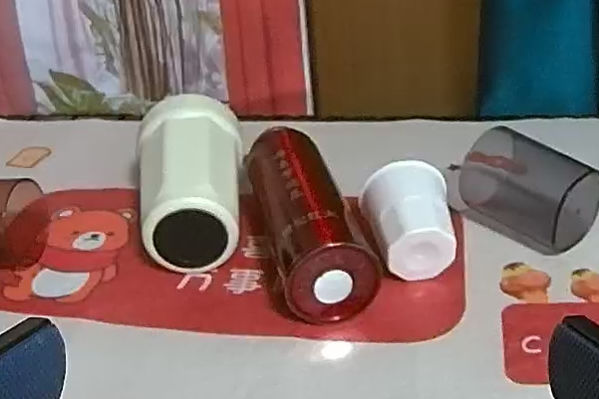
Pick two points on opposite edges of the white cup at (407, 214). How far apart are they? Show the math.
True span ≈ 8.7 cm
Endpoints: (397, 161), (420, 279)
Span in pixels = sqrt((420 - 397)^2 + (279 - 161)^2) = 120 px
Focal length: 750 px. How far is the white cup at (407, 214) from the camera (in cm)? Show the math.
Depth = focal length * true span / span in pixels = 750 * 8.7 / 120 = 54.4 cm
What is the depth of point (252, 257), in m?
0.554
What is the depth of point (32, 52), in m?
0.975
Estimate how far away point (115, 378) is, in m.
0.441
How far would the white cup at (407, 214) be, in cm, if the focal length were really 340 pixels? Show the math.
Depth = focal length * true span / span in pixels = 340 * 8.7 / 120 = 24.6 cm
